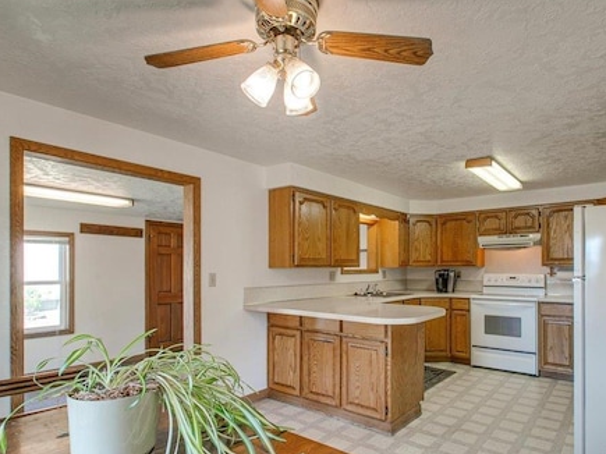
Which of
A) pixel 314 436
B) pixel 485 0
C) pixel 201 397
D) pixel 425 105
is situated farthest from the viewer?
pixel 314 436

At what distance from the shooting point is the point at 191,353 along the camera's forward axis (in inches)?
45.5

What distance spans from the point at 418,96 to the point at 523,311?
3.36m

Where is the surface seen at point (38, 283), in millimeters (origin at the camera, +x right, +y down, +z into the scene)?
(-3377, 740, 5225)

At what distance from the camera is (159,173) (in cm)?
302

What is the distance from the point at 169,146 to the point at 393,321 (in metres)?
2.16

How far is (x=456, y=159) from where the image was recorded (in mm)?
3444

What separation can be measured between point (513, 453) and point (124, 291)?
205 inches

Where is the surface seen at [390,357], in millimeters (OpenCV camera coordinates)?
(683, 1005, 2891)

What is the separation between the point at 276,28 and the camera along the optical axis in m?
1.40

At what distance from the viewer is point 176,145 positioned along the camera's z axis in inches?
125

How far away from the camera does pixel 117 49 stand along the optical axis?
1.81 m

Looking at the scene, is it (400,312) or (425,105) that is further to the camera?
(400,312)

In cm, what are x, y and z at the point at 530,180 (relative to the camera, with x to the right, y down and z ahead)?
(256, -52, 416)

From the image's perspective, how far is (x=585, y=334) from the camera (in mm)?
2255

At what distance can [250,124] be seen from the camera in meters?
2.73

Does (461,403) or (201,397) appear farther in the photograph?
(461,403)

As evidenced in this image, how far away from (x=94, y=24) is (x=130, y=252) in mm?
4744

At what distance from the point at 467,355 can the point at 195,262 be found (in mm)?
3655

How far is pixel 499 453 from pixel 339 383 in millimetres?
1275

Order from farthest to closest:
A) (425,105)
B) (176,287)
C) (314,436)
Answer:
(176,287) → (314,436) → (425,105)

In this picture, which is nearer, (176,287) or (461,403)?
(461,403)

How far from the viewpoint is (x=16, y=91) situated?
7.61ft
